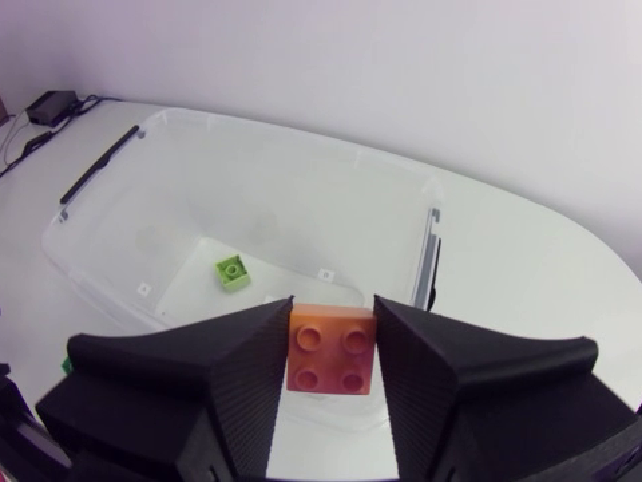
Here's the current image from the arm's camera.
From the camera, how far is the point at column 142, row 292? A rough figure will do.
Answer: 34cm
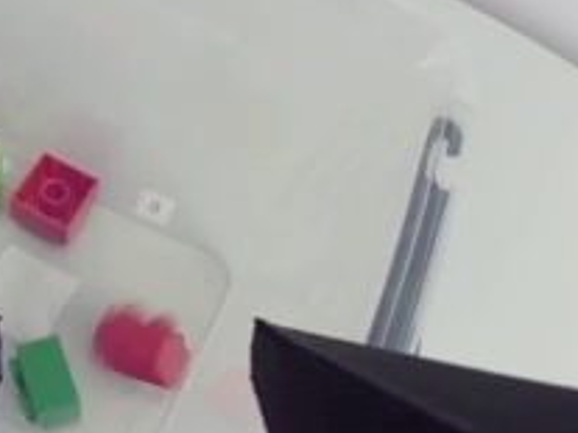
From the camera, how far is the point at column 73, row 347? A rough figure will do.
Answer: 28cm
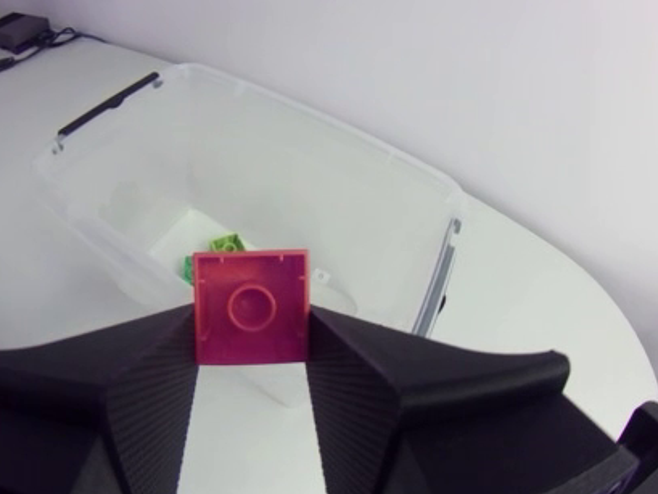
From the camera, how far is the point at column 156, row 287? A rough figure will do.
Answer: 18cm
